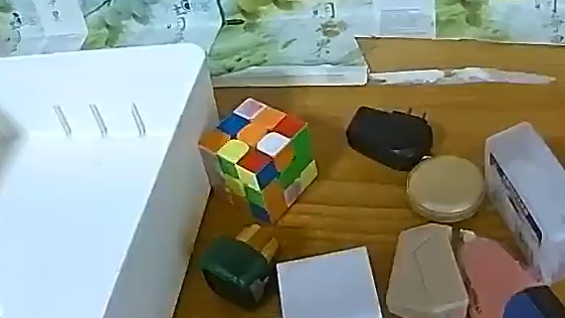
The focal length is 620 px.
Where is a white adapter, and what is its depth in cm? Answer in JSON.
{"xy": [329, 298], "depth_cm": 35.0}
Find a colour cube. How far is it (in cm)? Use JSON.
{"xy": [258, 159], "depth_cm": 41.0}
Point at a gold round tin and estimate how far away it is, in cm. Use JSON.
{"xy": [444, 189], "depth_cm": 40.8}
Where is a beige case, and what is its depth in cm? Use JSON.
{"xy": [427, 275], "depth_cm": 35.4}
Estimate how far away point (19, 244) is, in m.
0.470
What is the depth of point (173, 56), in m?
0.470
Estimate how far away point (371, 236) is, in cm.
41.2
